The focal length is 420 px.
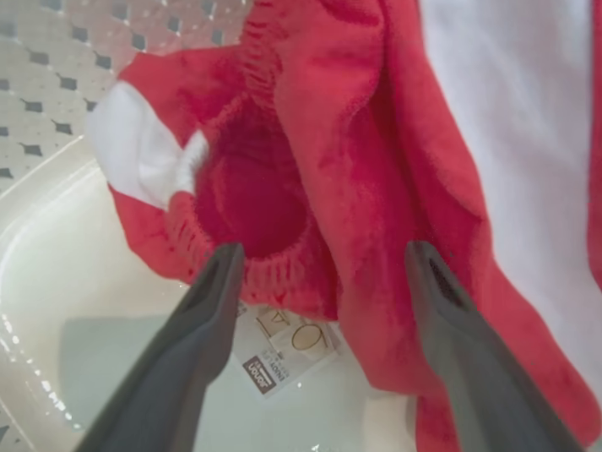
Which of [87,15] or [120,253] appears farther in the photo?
[120,253]

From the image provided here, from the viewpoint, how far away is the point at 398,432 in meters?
0.185

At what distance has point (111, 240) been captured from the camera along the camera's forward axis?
181 mm

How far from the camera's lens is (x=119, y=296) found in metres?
0.184

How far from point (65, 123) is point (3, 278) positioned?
6.8 centimetres

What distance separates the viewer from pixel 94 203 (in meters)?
0.180

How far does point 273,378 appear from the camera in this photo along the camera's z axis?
184 mm

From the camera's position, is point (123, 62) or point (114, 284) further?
point (114, 284)

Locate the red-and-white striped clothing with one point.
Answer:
[343, 144]

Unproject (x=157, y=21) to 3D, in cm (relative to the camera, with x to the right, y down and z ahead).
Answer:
(-4.6, -6.6, 13.8)

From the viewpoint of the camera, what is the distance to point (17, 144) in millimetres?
150

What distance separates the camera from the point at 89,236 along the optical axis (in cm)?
18.1

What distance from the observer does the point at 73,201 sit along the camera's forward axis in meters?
0.179

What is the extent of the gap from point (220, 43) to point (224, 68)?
2.0cm

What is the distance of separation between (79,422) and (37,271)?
6.5cm

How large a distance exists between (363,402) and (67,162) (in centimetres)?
16.2

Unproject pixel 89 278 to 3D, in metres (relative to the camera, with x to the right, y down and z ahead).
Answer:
(-0.088, 0.022, 0.182)

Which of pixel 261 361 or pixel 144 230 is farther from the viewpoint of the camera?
pixel 261 361
